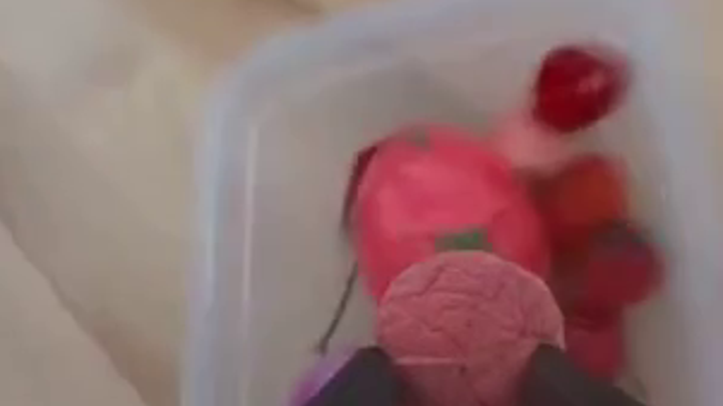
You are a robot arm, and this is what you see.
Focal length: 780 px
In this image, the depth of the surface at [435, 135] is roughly 20 centimetres.
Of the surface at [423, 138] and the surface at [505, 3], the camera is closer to the surface at [423, 138].
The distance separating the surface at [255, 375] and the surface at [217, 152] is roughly 8 centimetres.
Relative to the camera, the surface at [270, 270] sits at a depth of 25 centimetres.
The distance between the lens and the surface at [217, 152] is 27 centimetres.
